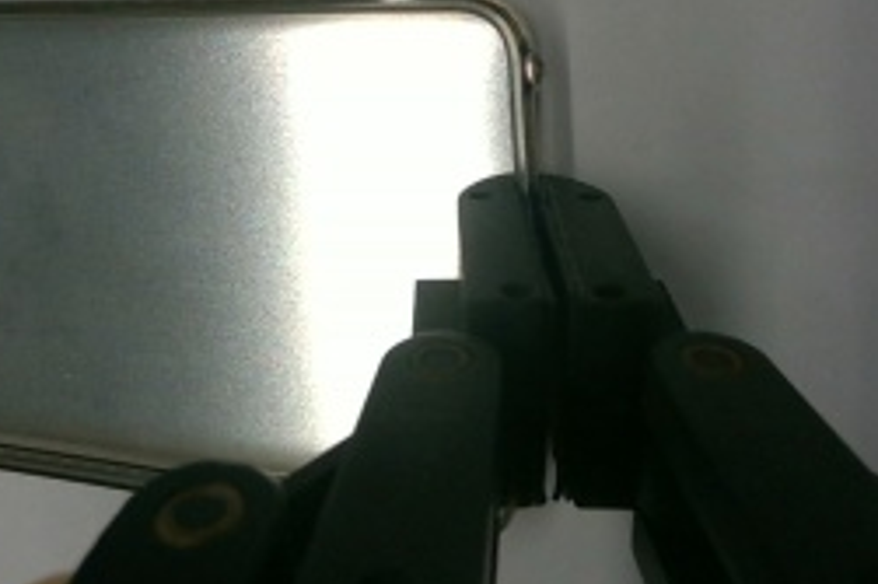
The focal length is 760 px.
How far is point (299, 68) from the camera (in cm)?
10.5
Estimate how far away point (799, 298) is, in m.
0.103
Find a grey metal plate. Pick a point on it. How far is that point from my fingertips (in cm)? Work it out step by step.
Where the fingertips would meet: at (534, 229), depth ≈ 11.2 cm
Grey metal plate: at (222, 152), depth ≈ 11.4 cm
Ahead = object depth - fingertip depth = 11.4 - 11.2 = 0.2 cm
Right of the fingertips ≈ -4.7 cm
Down from the fingertips ≈ -1.2 cm
Distance = sqrt(ahead^2 + right^2 + down^2) = sqrt(0.2^2 + (-4.7)^2 + (-1.2)^2) = 4.9 cm
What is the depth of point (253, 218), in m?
0.115
